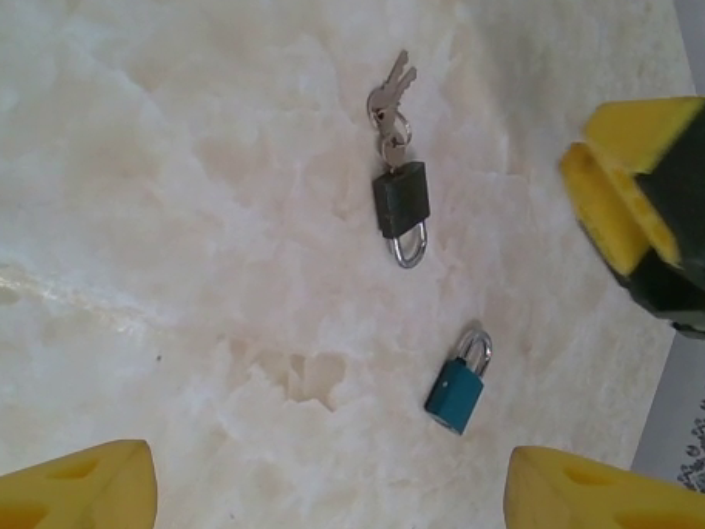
Operator: is it lined up with the dark padlock located at (x=400, y=190) within 20 millimeters or not
Robot: no
Operator: How far to the left or right of where the gripper is pointing is the small teal padlock located at (x=454, y=395) in mm?
Robot: 73 millimeters right
Operator: Moving forward 300 millimeters along where it's aimed, does the hand stay short of the dark padlock located at (x=400, y=190)?
Robot: no
